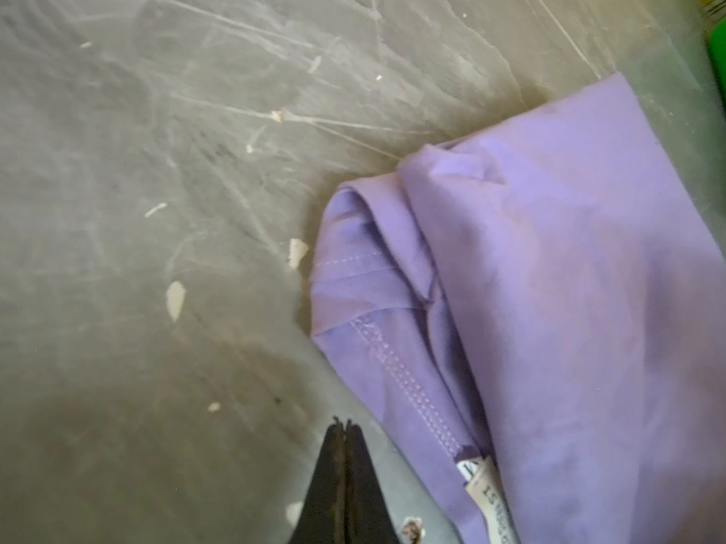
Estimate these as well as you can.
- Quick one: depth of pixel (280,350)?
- 10.8 cm
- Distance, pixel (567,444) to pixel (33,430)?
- 17.1 cm
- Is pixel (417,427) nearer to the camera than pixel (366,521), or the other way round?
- pixel (366,521)
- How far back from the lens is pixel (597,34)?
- 28.4 cm
